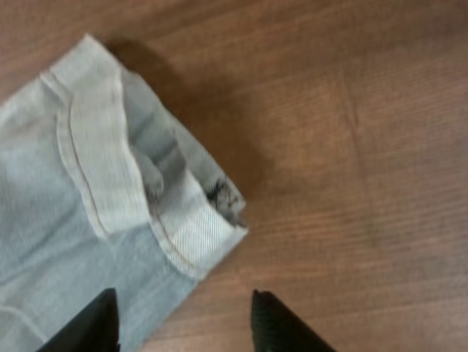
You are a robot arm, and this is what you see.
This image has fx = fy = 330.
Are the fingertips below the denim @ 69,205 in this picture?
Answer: Yes.
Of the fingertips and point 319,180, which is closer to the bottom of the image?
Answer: The fingertips.
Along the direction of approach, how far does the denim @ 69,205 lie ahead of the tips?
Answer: Approximately 8 cm.
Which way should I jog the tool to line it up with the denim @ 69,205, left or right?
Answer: Left.
